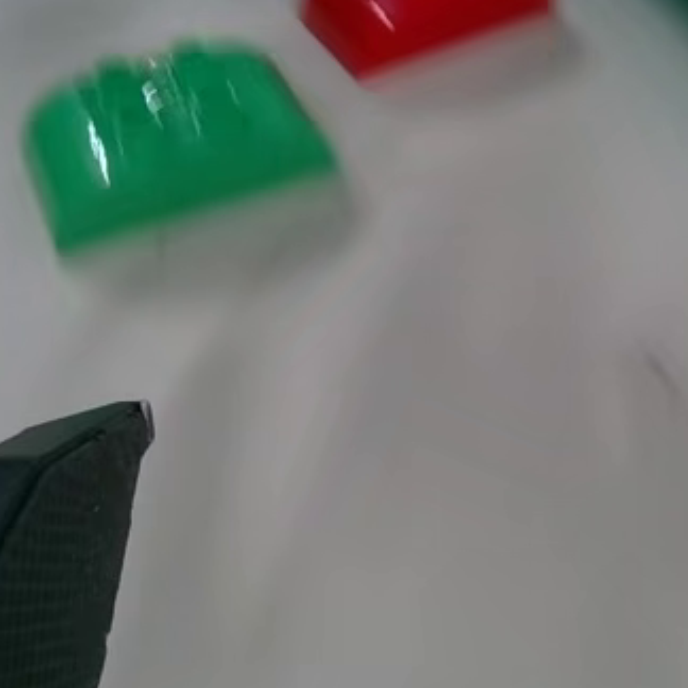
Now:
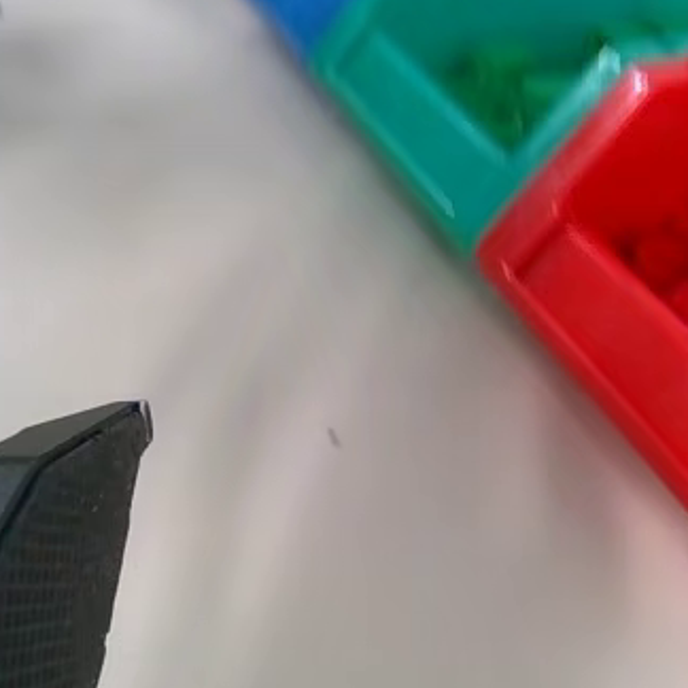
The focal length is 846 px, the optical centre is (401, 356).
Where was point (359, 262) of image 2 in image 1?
[655, 129]
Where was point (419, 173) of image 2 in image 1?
out of view
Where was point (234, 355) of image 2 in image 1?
[513, 255]
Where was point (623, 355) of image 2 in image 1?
out of view
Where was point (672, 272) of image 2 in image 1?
out of view
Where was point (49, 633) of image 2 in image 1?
on the gripper
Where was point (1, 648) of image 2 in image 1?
on the gripper
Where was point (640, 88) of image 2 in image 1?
out of view
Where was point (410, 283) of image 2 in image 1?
out of view
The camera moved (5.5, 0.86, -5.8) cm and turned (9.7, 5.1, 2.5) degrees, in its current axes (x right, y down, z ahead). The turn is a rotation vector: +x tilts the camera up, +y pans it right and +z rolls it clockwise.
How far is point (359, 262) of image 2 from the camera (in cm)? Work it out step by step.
Match in image 1: (655, 129)
Lens distortion: small
Without the rotation = (655, 129) rotated by (-9.7, -5.1, -2.5) degrees = (562, 272)
Shift in x = 562 - 359 = 203 px
Pixels from centre = 562 - 401 = 161 px
Depth = (focal length × move right - pixels from centre × move ahead) / shift = (846 × 5.5 - 161 × (-5.8)) / 203 = (4653 - (-933.8)) / 203 = 5586.8 / 203 = 27.5 cm
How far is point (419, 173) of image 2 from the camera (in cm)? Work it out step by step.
Match in image 1: out of view, so can't triangulate
Depth by eye ≈ 26.5 cm
